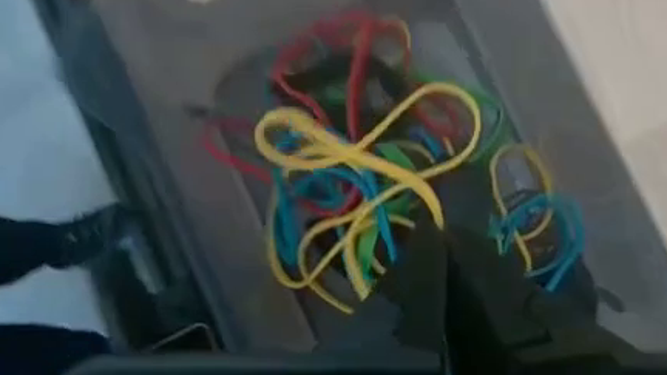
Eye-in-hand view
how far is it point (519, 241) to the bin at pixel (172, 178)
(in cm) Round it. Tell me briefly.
Just about 16 cm.
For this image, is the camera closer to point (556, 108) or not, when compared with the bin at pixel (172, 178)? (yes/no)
Yes.
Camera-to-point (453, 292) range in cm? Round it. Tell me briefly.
Somewhere near 8 cm.
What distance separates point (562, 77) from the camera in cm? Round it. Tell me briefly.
Roughly 20 cm from the viewpoint.
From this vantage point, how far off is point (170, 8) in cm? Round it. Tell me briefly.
Approximately 17 cm.
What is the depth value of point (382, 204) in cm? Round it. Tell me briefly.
19 cm, roughly.
